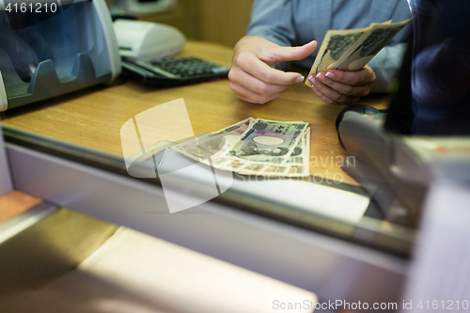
the depth at the fan of banknotes at (255, 148) in cm?
53.7 centimeters
How long is the black calculator please in cm?
20.6 centimeters
So how far is the black calculator at (174, 70) from the fan of banknotes at (255, 148) in cm?
38.7 centimeters
Find the distance between the black calculator and the camera. (Unit: cm)
85.7 centimeters
